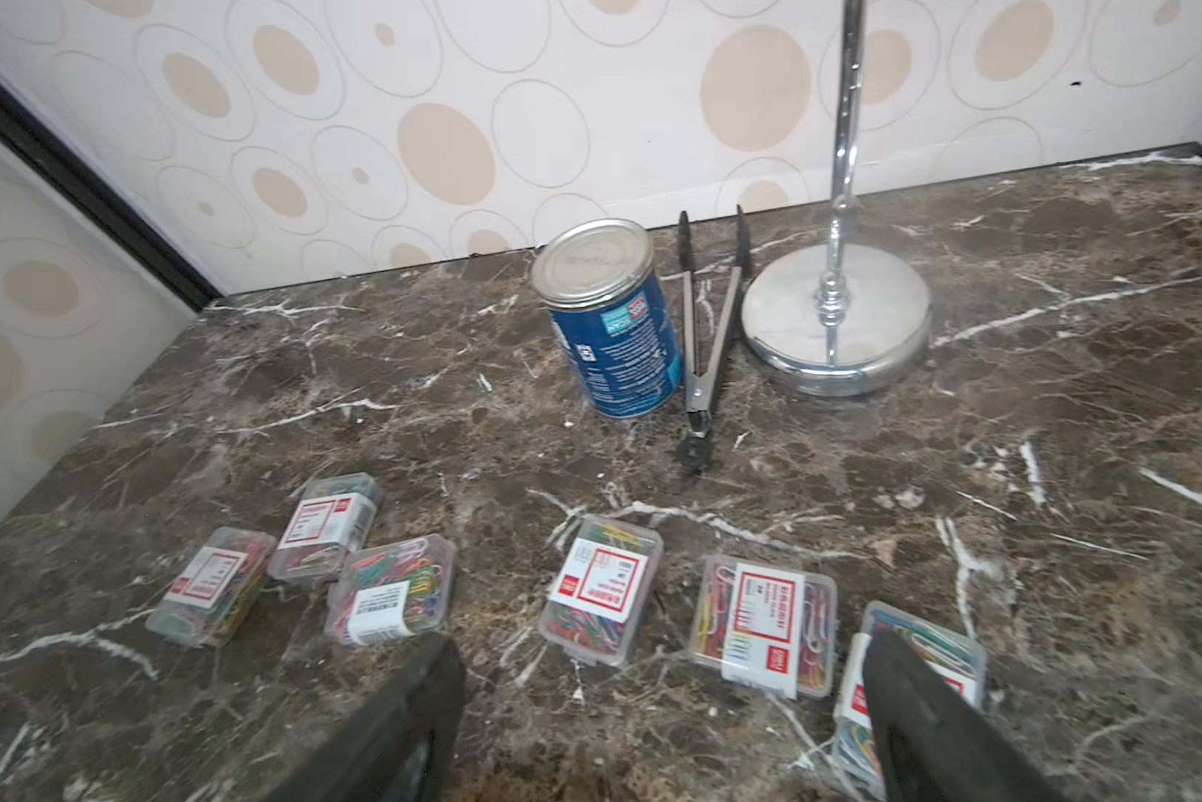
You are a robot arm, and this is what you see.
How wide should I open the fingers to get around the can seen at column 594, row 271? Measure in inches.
3.0 in
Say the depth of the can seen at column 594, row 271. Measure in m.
0.317 m
